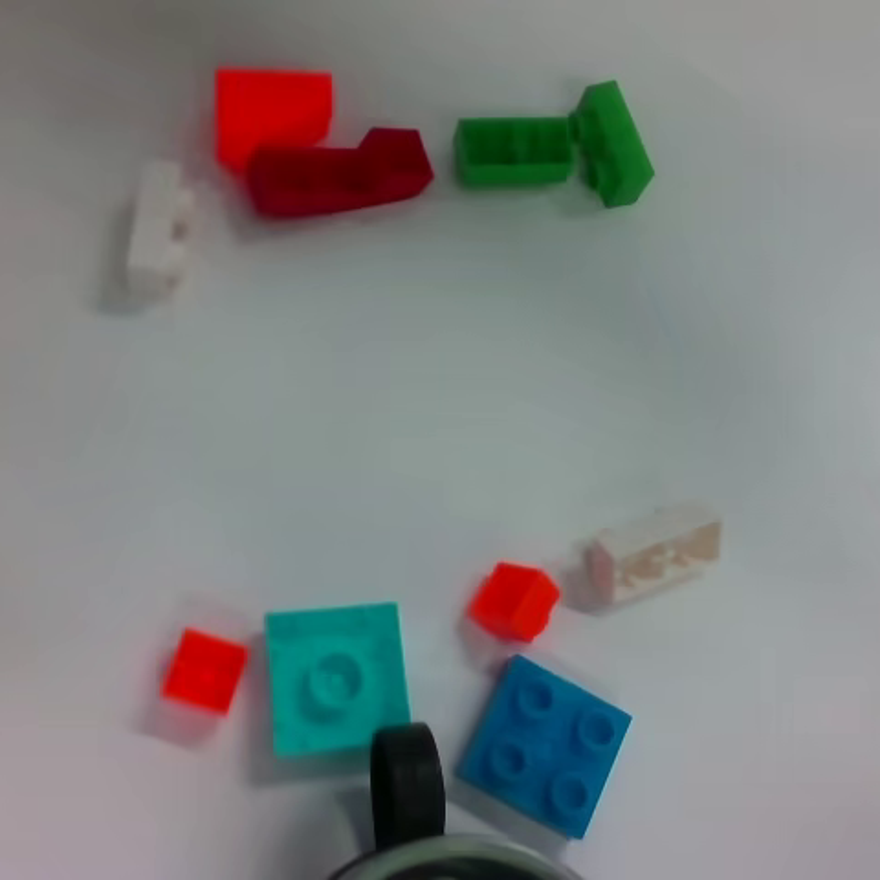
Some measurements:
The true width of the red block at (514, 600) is 2 centimeters.
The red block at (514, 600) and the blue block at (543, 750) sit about 3 centimeters from each other.
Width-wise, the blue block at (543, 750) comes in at 3 centimeters.
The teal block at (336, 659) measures 3 centimeters across.
